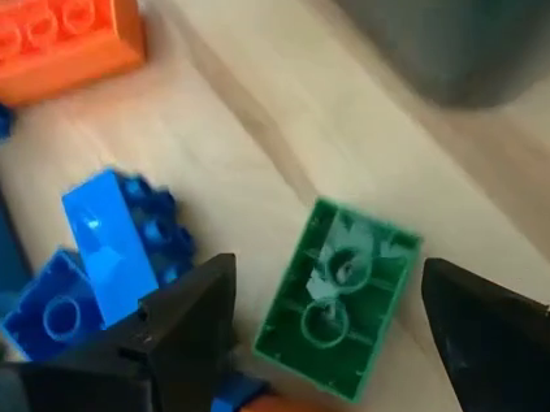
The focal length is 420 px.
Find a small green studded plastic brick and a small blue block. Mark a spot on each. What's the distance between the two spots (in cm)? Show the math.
Small green studded plastic brick: at (350, 267), depth ≈ 12.4 cm
Small blue block: at (243, 387), depth ≈ 12.8 cm
Offset across the image ≈ 4.9 cm
Depth offset = 12.8 - 12.4 = 0.4 cm
Distance = √(offset across the image² + depth offset²) = √(4.9² + 0.4²) = 4.9 cm
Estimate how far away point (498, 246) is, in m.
0.13
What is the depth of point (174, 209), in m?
0.15
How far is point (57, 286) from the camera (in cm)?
14.0
